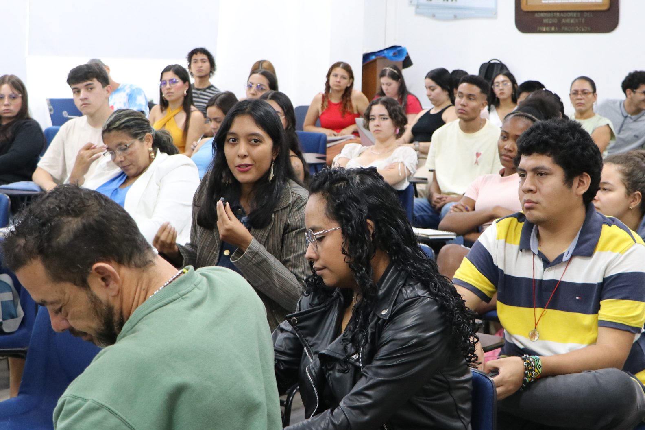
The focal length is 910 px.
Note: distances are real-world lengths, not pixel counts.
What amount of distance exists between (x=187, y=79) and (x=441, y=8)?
13.2ft

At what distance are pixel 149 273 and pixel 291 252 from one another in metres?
1.49

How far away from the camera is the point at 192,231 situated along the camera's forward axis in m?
3.12

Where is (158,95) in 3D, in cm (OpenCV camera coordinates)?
(-158, -116, 881)

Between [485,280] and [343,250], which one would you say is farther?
[485,280]

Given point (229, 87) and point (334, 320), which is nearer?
point (334, 320)

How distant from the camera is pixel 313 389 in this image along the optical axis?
2.00m

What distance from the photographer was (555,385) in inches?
86.6

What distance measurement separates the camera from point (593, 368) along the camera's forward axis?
228 cm

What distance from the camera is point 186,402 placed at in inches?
48.9

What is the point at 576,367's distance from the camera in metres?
2.27

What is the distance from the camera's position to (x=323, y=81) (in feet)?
30.8

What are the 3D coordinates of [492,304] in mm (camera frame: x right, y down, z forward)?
(596, 314, 3165)

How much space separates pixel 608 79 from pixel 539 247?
6543 mm

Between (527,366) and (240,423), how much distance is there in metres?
1.12

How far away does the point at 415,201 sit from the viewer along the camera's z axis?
18.0ft

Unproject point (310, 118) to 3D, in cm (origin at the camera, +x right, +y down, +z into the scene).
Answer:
(-10, -86, 813)

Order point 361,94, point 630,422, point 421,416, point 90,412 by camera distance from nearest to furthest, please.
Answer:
point 90,412, point 421,416, point 630,422, point 361,94

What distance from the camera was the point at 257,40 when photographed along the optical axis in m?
9.48

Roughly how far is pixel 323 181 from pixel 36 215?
80 cm

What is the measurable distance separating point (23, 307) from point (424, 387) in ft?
5.87

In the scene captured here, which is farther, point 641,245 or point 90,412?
point 641,245

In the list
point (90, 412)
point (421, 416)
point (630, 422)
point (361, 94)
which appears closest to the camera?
point (90, 412)
